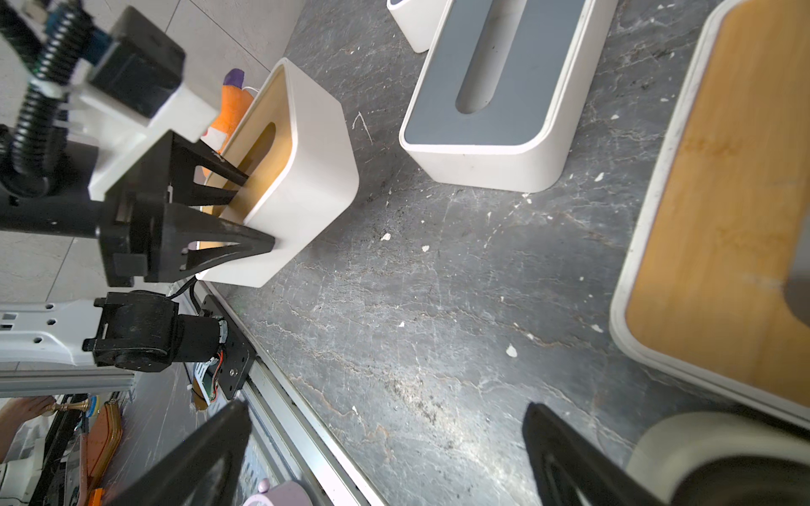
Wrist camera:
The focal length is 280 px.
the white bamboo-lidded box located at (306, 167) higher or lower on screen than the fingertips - higher
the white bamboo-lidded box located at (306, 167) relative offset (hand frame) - 0.058 metres left, 0.051 metres up and 0.131 metres forward
